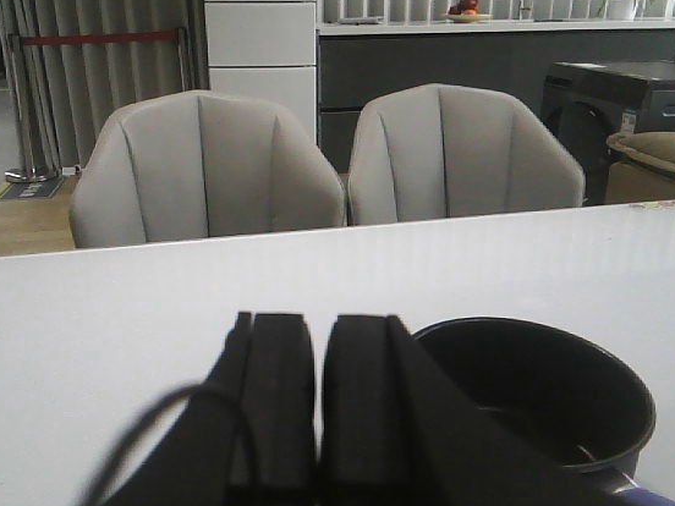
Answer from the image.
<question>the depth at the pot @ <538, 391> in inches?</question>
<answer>Roughly 20 in from the viewpoint.</answer>
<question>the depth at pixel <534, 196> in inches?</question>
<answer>Roughly 46 in from the viewpoint.</answer>
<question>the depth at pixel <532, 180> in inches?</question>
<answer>Roughly 46 in from the viewpoint.</answer>
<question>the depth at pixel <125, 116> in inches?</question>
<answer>Roughly 40 in from the viewpoint.</answer>
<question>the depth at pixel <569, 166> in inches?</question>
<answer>Roughly 45 in from the viewpoint.</answer>
